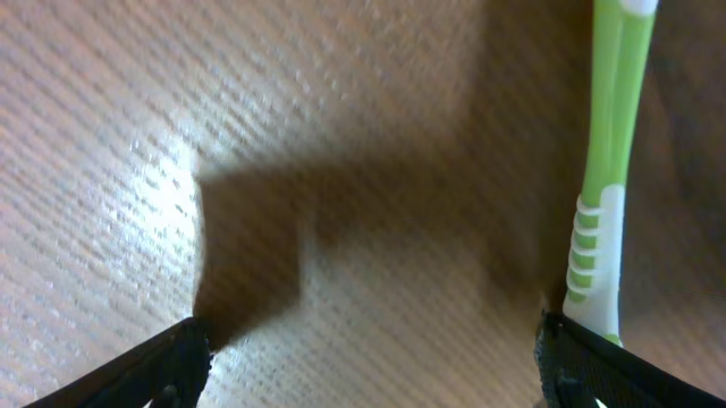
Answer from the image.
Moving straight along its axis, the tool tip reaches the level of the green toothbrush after 0.4 inches.
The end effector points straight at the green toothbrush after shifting 2.0 inches right and 2.9 inches up.
